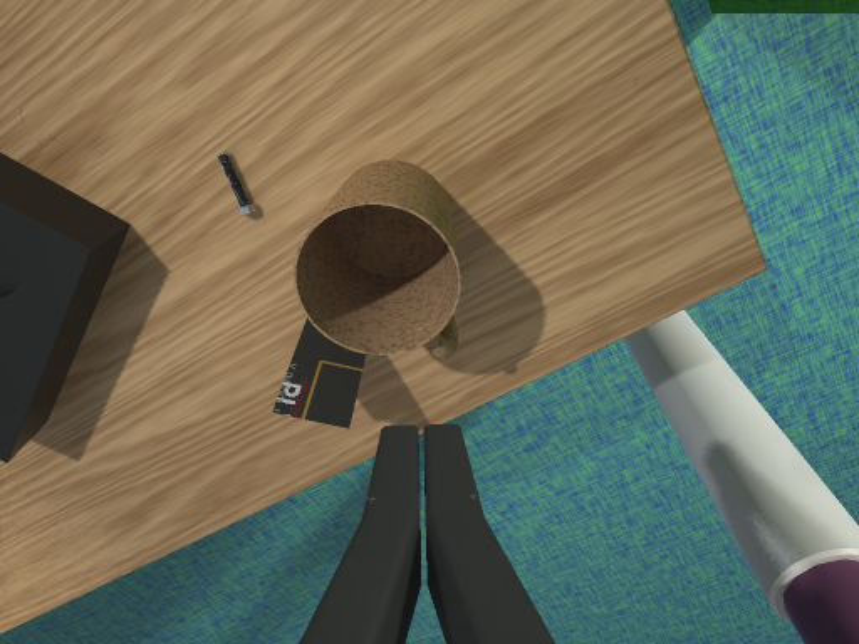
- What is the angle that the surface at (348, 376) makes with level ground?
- 78 deg
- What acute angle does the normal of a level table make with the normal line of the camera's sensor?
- 28 deg
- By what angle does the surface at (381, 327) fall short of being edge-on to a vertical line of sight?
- 1 deg
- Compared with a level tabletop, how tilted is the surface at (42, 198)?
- 90 deg
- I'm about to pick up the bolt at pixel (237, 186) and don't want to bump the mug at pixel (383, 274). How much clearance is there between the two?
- 0.043 m
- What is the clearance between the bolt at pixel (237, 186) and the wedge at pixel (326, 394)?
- 0.073 m
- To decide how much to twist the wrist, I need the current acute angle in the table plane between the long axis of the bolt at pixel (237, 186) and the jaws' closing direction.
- 74 deg
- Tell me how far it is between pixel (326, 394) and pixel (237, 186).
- 0.125 m
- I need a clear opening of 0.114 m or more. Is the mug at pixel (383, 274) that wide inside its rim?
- nope
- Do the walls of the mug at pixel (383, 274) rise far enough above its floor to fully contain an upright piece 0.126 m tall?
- nope
